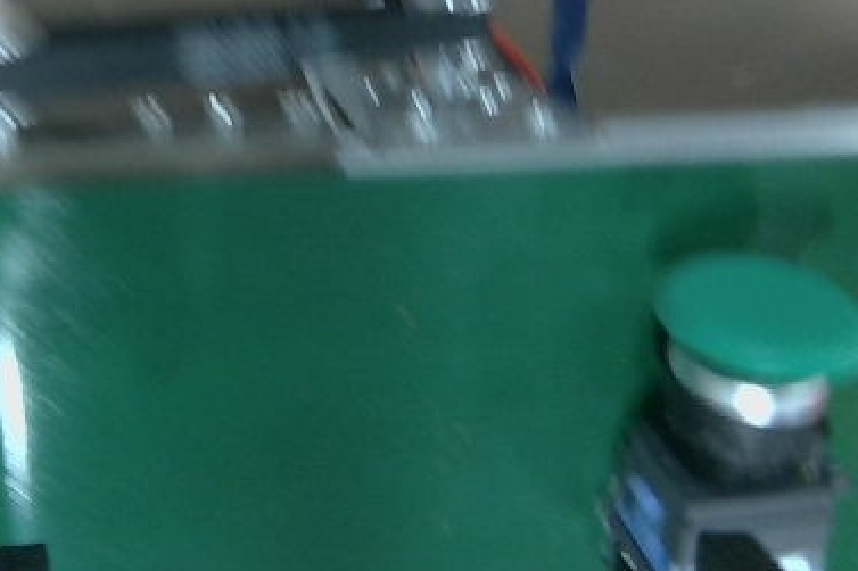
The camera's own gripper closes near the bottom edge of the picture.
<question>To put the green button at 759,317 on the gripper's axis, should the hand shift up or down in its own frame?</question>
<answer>Up</answer>
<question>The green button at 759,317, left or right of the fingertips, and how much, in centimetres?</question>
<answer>Right: 8.3 centimetres</answer>
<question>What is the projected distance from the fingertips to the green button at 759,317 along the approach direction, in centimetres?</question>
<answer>5.5 centimetres</answer>
